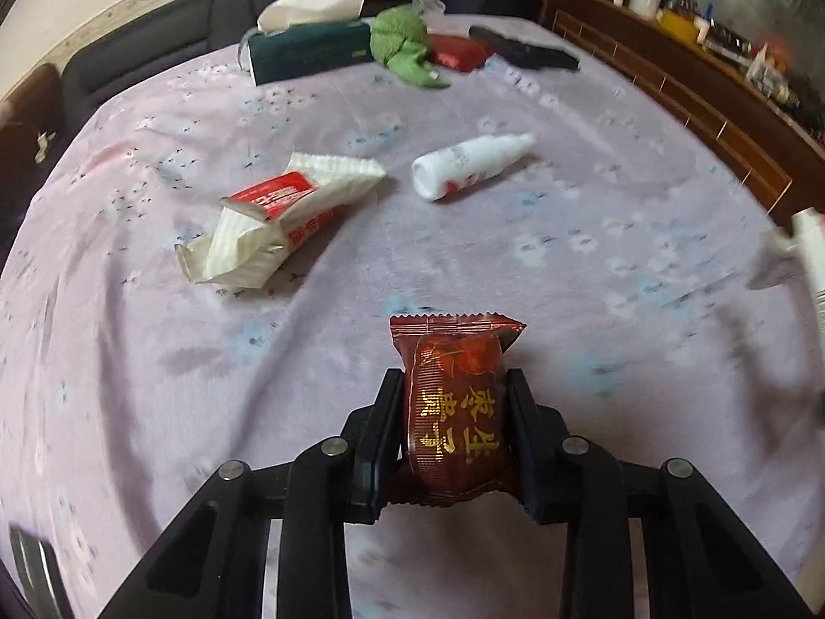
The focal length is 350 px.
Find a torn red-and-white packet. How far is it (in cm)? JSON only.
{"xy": [279, 215], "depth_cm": 15.0}
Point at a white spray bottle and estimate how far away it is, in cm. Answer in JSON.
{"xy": [469, 164], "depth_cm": 21.0}
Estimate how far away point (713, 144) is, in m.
0.596
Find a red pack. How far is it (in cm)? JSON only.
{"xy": [457, 50], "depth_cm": 35.0}
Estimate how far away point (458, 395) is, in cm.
9.4
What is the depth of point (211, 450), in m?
0.116
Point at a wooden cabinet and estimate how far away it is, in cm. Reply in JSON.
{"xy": [714, 96], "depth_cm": 53.5}
